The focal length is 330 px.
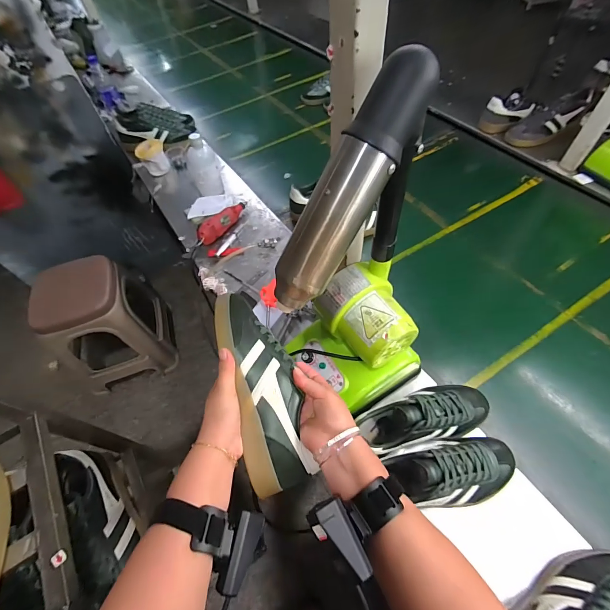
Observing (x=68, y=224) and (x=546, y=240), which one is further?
(x=68, y=224)

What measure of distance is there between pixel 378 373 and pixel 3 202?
127.6 cm

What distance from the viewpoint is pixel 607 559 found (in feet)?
1.521

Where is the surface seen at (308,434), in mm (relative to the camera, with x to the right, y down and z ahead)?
(4, 152, 385)

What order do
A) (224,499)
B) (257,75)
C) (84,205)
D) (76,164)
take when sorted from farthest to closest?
(257,75) → (84,205) → (76,164) → (224,499)

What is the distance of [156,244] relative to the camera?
1601 millimetres

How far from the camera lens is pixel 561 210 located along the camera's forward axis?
1061 mm

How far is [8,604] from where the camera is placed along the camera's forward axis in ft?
1.338

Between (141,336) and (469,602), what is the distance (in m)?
1.288

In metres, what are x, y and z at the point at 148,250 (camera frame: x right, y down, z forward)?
(-0.767, -0.267, 1.600)

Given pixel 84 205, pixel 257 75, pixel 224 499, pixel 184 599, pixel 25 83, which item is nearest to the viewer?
pixel 184 599

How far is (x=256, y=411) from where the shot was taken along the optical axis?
1.299 feet

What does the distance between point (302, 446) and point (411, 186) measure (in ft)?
5.003

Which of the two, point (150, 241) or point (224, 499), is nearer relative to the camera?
point (224, 499)

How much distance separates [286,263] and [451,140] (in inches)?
41.28

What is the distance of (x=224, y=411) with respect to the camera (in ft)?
1.232

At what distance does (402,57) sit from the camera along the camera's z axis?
0.291 m

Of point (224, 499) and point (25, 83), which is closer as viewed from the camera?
point (224, 499)

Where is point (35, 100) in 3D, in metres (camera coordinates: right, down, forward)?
(-0.857, -0.650, 1.038)

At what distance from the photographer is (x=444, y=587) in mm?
285

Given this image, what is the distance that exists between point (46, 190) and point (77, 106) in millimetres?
332

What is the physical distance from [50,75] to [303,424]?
1.316 metres

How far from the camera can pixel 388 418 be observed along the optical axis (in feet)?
1.913
